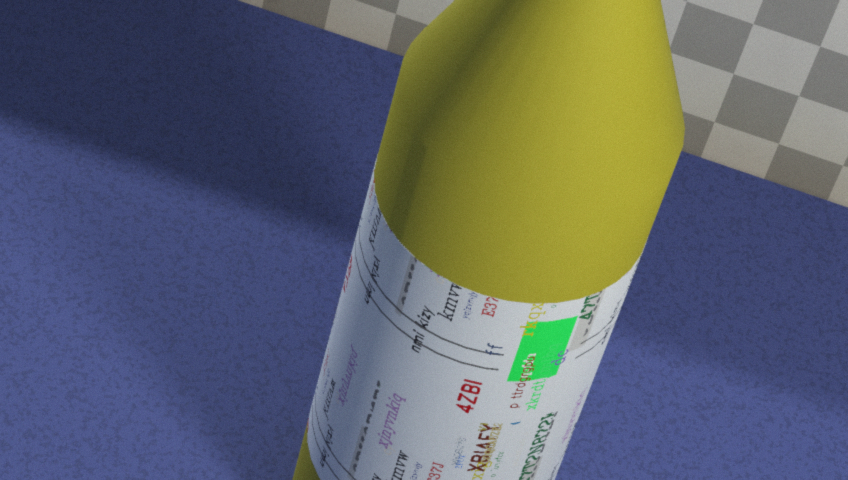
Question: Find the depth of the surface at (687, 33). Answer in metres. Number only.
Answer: 0.934

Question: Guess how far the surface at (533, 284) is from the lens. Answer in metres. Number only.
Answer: 0.657

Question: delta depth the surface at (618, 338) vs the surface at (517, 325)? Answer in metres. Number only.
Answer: 0.197

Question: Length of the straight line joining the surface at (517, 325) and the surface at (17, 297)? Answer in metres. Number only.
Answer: 0.222

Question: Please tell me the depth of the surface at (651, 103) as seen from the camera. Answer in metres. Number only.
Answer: 0.636

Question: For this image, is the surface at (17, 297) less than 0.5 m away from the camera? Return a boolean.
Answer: False

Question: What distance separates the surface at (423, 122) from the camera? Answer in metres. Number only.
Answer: 0.643

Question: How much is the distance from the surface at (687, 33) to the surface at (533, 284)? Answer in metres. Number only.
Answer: 0.298

